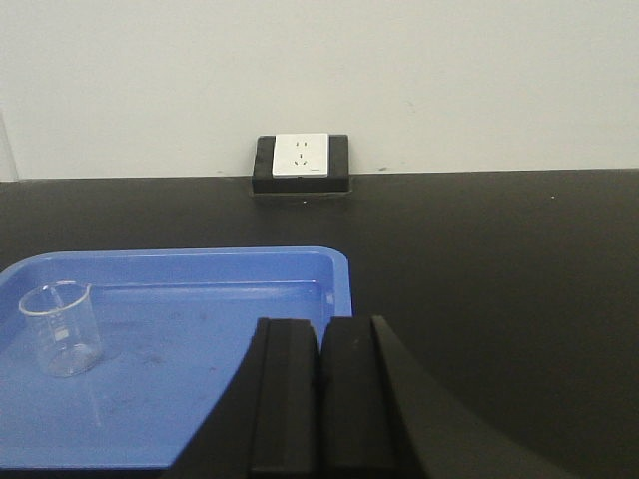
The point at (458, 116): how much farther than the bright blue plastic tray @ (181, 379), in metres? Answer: 0.413 m
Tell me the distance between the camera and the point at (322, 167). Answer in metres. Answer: 0.758 m
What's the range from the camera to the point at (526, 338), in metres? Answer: 0.418 m
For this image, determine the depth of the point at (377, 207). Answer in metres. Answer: 0.692 m
